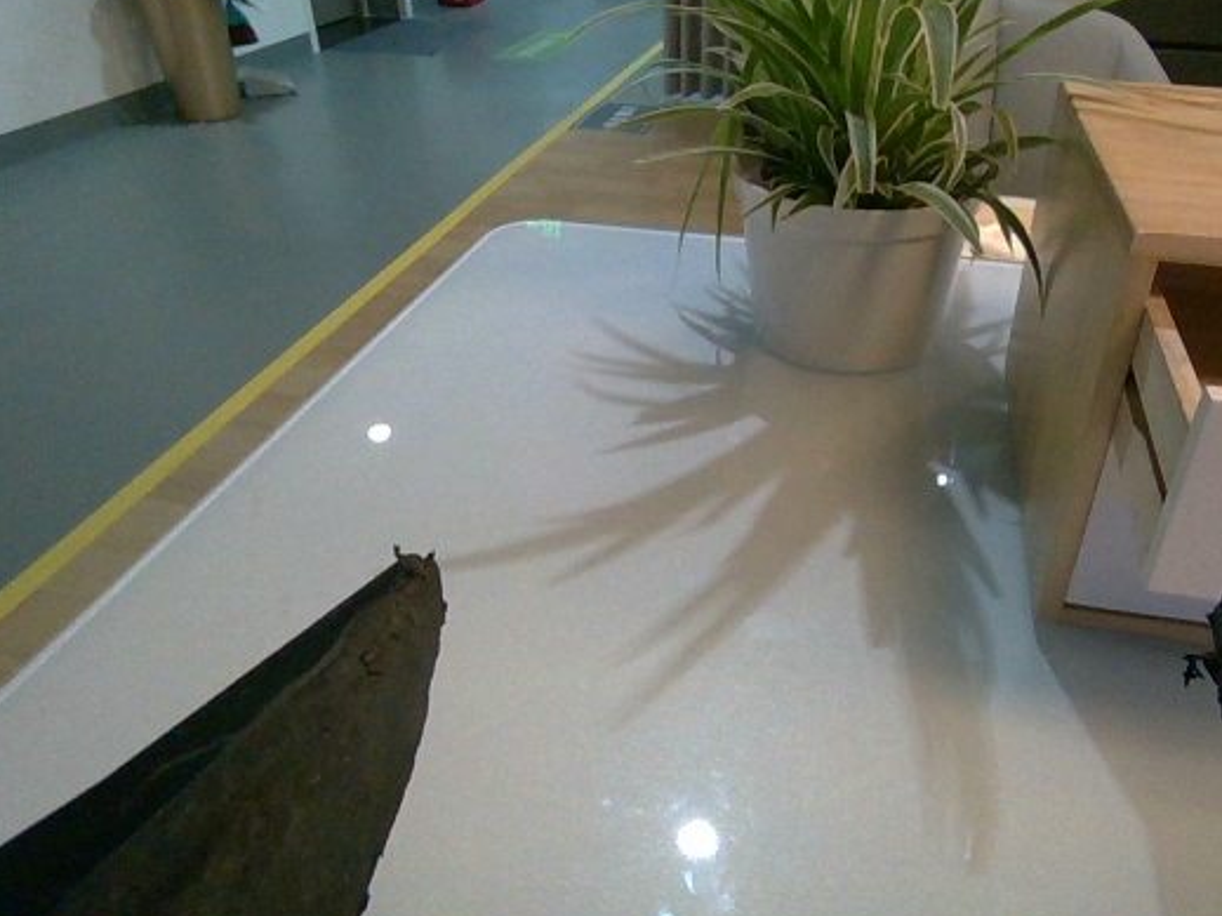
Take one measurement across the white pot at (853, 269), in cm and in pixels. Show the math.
Actual size ≈ 14.4 cm
Edges: (746, 267), (946, 302)
Size in the image = √((946 − 746)² + (302 − 267)²) = 203 px
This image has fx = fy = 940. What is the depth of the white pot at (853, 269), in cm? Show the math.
Distance = focal length × actual size / size in the image = 940 × 14.4 / 203 = 66.7 cm
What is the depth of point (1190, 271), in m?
0.44
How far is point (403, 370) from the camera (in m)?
0.68
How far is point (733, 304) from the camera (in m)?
0.78
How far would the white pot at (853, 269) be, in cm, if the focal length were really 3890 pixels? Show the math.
Distance = focal length × actual size / size in the image = 3890 × 14.4 / 203 = 275.9 cm
